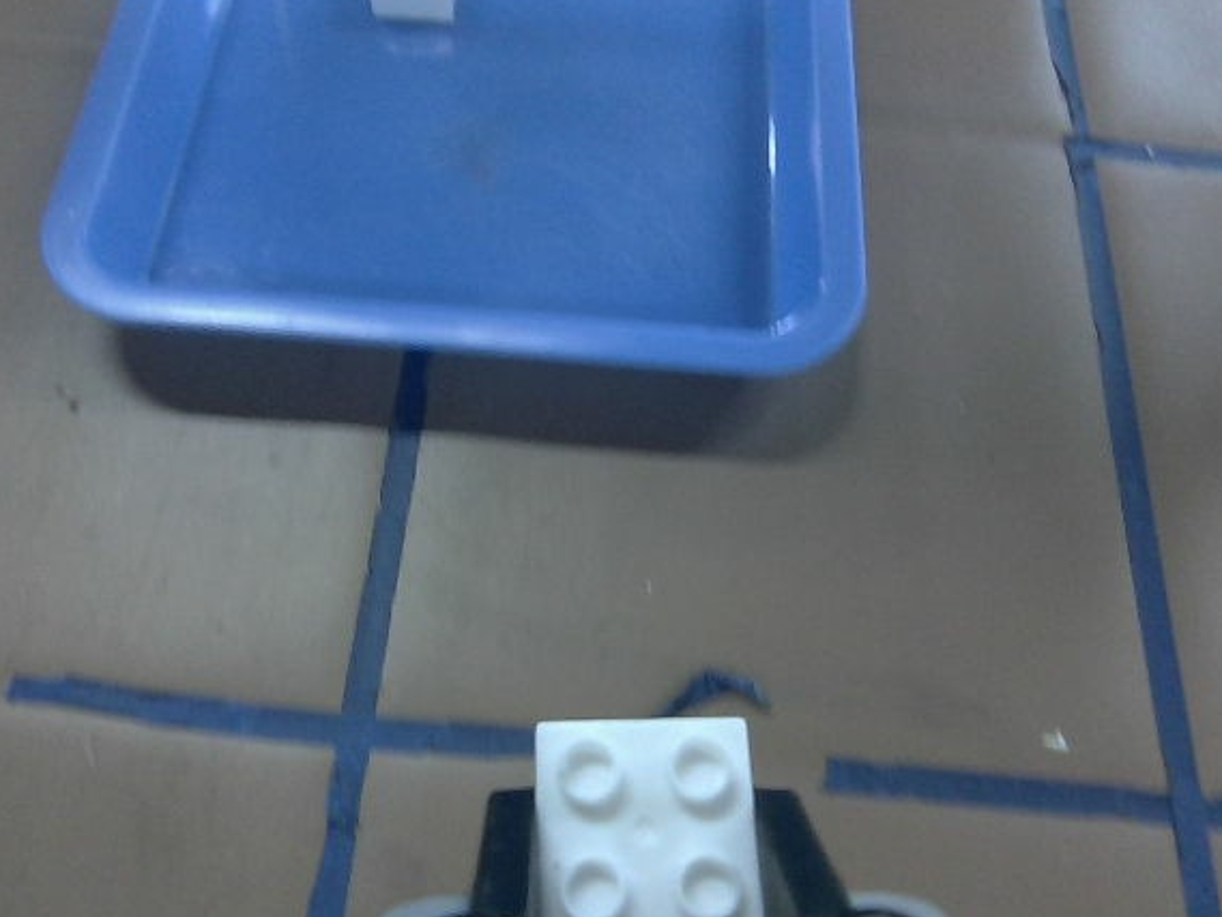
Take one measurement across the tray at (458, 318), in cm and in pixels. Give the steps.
True size ≈ 26.6 cm
Edges: (61, 177), (860, 177)
Size in the image = 860 − 61 = 799 px
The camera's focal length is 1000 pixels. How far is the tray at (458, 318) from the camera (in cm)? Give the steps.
Distance from the camera = focal length × true size / size in the image = 1000 × 26.6 / 799 = 33.3 cm
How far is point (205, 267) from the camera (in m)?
0.353
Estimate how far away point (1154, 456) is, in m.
0.330
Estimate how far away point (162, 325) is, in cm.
30.8
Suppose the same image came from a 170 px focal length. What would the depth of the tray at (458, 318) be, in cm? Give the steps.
Distance from the camera = focal length × true size / size in the image = 170 × 26.6 / 799 = 5.7 cm
